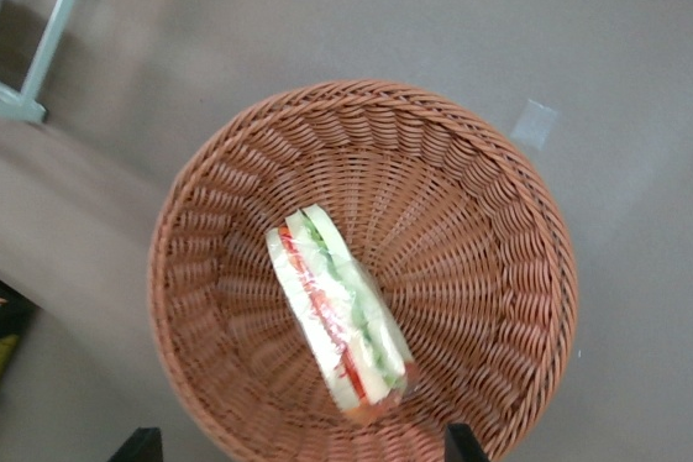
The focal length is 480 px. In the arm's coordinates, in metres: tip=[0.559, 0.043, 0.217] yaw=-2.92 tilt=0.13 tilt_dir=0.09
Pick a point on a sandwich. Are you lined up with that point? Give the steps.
Sandwich: at (337, 323)
Going straight down, the gripper lands at: (340, 312)
Gap right in the picture ≈ -0.001 m
Gap up in the picture ≈ -0.006 m
Picture right, in the arm's axes = (cos(yaw), sin(yaw)) = (cos(-2.92), sin(-2.92)) = (-0.976, -0.220)
Picture up, in the arm's axes = (-sin(yaw), cos(yaw)) = (0.220, -0.976)
Move = gap right × picture right + gap up × picture up = -0.001 × (-0.976, -0.220) + (-0.006) × (0.220, -0.976) = (0.000, 0.006) m
Goal = tip + move = (0.559, 0.043) + (0.000, 0.006) = (0.559, 0.049) m
Distance to move = √(0.000² + 0.006²) = 0.006 m
Lined up (within 0.02 m)? 0.006 < 0.02, so yes
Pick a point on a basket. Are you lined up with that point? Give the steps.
Basket: at (222, 239)
Going straight down, the gripper lands at: (340, 312)
Gap right in the picture ≈ -0.101 m
Gap up in the picture ≈ 0.035 m
Picture right, in the arm's axes = (cos(yaw), sin(yaw)) = (cos(-2.92), sin(-2.92)) = (-0.976, -0.220)
Picture up, in the arm's axes = (-sin(yaw), cos(yaw)) = (0.220, -0.976)
Move = gap right × picture right + gap up × picture up = -0.101 × (-0.976, -0.220) + 0.035 × (0.220, -0.976) = (0.106, -0.012) m
Goal = tip + move = (0.559, 0.043) + (0.106, -0.012) = (0.665, 0.031) m
Distance to move = √(0.106² + (-0.012)²) = 0.107 m
Lined up (within 0.02 m)? 0.107 ≥ 0.02, so no
